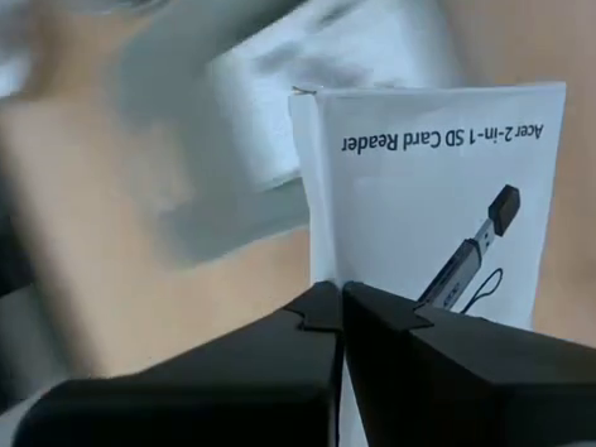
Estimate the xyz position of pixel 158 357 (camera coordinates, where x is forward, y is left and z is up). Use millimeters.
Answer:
(389, 134, -129)

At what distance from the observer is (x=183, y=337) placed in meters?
0.37

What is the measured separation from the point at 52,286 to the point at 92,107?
0.654ft

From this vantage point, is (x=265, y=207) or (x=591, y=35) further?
(x=265, y=207)

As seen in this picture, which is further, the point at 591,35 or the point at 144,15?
the point at 144,15

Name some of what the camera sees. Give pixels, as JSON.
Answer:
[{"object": "flat white printed packet", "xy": [432, 198]}]

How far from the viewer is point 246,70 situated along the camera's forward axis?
0.28m

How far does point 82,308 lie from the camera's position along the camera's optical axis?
413 millimetres

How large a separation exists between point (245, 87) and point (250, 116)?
0.065ft

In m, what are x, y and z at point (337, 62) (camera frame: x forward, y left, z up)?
(0.256, -0.025, 0.101)

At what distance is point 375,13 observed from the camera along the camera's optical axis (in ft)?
0.79

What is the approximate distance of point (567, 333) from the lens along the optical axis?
0.805ft

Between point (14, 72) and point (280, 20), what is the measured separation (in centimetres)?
25.0

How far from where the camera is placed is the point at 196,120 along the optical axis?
0.31 meters

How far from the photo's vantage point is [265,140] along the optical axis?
0.942 ft

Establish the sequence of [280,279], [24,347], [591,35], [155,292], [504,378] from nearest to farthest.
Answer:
1. [504,378]
2. [591,35]
3. [280,279]
4. [155,292]
5. [24,347]

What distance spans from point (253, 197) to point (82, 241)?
19.7 cm

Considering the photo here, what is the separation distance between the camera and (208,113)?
0.30m
